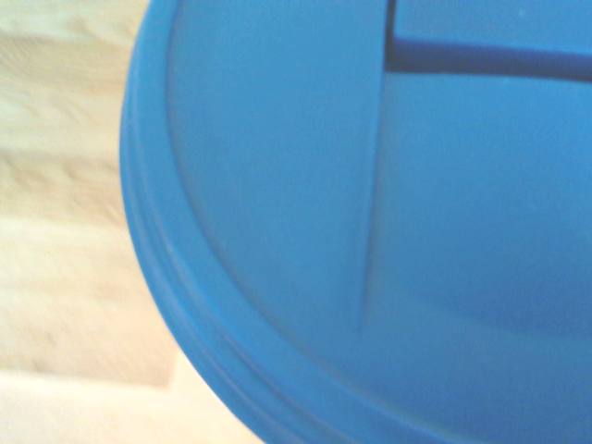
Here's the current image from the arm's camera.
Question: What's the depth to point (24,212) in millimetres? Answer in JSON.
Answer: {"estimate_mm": 380}

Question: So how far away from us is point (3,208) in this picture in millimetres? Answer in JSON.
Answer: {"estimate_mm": 380}

